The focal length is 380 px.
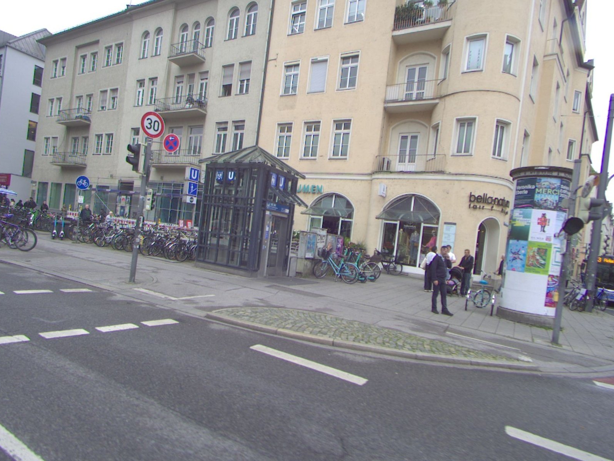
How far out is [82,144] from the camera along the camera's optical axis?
35951mm

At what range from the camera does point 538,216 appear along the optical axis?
10513mm

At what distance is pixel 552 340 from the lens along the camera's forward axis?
859cm

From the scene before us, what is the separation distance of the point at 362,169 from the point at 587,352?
14821mm

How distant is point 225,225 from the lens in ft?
45.9

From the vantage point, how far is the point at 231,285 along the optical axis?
9.79 m

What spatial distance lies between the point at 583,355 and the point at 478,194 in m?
11.5

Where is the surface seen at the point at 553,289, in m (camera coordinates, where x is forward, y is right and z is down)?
(10.37, 6.56, 1.51)

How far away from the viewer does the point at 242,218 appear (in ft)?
40.1

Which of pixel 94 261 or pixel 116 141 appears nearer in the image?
pixel 94 261

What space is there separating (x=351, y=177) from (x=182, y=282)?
14075 mm

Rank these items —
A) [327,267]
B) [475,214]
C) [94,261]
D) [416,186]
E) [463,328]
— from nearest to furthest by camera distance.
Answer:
[463,328] → [94,261] → [327,267] → [475,214] → [416,186]

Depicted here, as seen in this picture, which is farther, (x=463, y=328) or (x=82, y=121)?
(x=82, y=121)

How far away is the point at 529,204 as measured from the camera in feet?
34.9

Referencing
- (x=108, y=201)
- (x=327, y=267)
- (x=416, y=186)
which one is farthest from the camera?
(x=108, y=201)

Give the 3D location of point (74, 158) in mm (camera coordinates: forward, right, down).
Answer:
(36181, -22681, -6718)

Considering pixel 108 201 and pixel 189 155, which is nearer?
pixel 189 155

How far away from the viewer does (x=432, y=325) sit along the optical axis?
26.7ft

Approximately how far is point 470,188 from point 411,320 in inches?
458

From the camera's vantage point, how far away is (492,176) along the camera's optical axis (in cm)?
1798

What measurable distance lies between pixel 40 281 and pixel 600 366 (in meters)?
10.7

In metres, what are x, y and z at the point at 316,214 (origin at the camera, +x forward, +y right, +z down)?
(22.98, 0.54, -0.90)

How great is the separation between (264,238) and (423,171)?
409 inches
